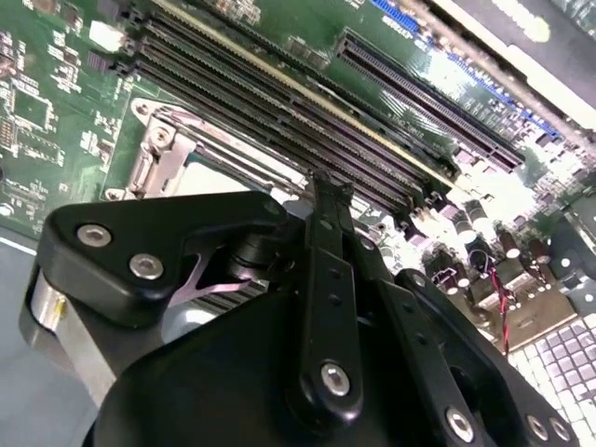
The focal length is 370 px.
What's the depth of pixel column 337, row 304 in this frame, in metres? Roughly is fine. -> The depth is 0.08 metres.
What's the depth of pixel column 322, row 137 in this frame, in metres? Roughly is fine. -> The depth is 0.16 metres.
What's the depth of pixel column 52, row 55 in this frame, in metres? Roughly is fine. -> The depth is 0.15 metres.
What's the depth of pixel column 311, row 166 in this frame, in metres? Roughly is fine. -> The depth is 0.17 metres.
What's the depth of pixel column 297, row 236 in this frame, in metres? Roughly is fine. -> The depth is 0.11 metres.
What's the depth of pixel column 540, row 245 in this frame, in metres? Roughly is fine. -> The depth is 0.18 metres.
